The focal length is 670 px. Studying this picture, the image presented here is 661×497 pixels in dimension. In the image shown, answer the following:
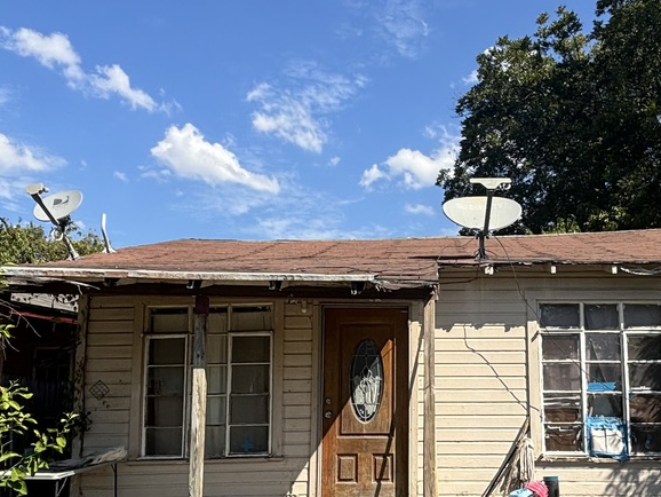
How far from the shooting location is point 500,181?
7361 millimetres

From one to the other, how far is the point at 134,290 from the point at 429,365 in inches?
122

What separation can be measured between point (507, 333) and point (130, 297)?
4.05 metres

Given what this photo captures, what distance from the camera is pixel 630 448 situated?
22.7 feet

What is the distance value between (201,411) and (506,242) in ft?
17.5

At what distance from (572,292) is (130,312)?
199 inches

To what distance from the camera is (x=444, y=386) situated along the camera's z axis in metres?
7.38

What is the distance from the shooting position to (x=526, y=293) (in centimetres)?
748

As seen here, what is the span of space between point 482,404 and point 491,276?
1.48 meters

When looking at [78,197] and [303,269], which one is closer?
[303,269]

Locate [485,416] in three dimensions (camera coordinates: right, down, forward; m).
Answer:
(1.79, 1.94, 7.27)

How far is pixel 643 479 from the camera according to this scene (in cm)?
677

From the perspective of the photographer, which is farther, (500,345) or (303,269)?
(500,345)

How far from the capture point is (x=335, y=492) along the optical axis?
24.3 ft

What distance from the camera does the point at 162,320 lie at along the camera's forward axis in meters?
7.92

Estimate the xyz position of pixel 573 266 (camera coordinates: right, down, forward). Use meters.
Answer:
(2.76, 0.22, 7.20)

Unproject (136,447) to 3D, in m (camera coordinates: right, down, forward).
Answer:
(-2.10, 2.26, 7.58)

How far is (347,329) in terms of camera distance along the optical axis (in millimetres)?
7792

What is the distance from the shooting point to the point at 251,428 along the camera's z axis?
7615 millimetres

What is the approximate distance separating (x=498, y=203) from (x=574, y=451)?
301 centimetres

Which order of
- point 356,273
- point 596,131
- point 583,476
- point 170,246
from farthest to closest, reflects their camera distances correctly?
point 596,131 > point 170,246 > point 583,476 > point 356,273

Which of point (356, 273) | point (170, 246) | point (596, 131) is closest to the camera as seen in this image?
point (356, 273)

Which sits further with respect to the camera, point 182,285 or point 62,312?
point 62,312
